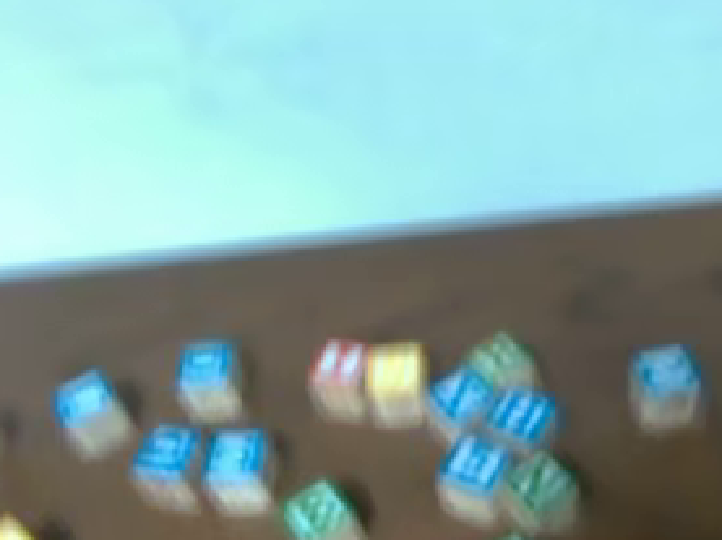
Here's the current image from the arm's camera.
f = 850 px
Determine the physical width of the blue-edged cube at column 89, row 410. A rough figure will do. 3 cm
Give the depth of the blue-edged cube at column 89, row 410 relative to the camera. A rough figure will do. 49 cm
